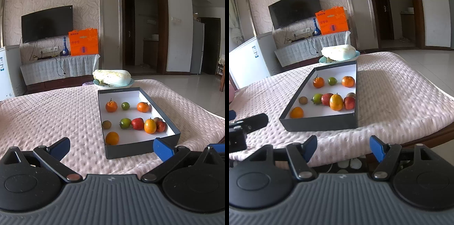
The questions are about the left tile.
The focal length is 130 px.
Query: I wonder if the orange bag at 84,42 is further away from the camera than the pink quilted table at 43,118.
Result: yes
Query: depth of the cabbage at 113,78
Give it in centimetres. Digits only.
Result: 60.2
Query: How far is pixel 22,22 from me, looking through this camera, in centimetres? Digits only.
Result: 136.4
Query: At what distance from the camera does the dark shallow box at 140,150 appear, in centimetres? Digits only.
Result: 26.8
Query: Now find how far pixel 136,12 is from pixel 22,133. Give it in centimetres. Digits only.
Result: 386.0
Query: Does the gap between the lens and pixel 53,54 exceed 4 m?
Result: no
